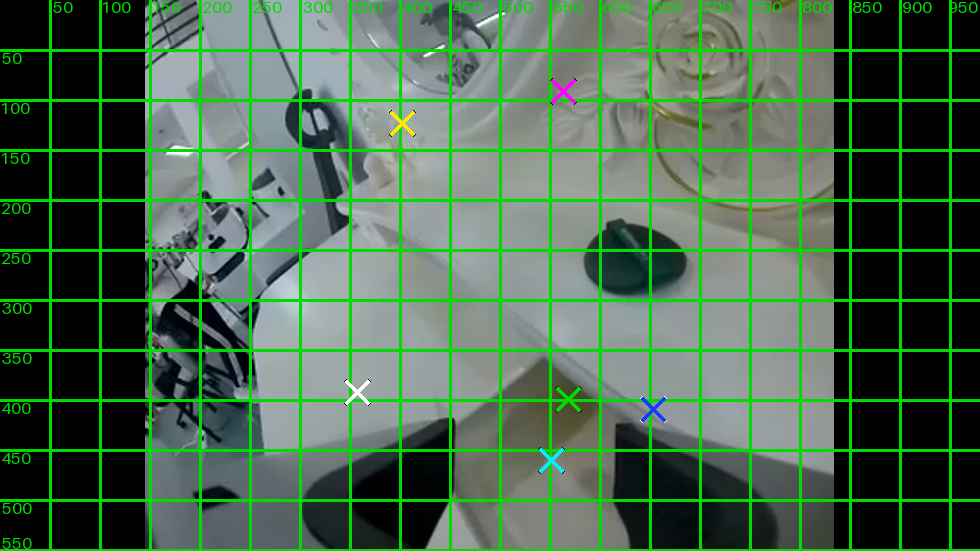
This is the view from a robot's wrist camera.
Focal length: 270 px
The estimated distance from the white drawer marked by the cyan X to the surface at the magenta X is 26.6 cm.
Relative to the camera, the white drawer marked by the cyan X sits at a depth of 16.2 cm.
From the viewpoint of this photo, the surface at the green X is 18.8 cm away.
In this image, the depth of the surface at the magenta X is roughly 16.9 cm.
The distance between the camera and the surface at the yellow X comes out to 38.5 cm.
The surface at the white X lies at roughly 27.6 cm from the camera.
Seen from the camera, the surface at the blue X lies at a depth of 8.2 cm.
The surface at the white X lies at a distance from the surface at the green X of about 23.0 cm.
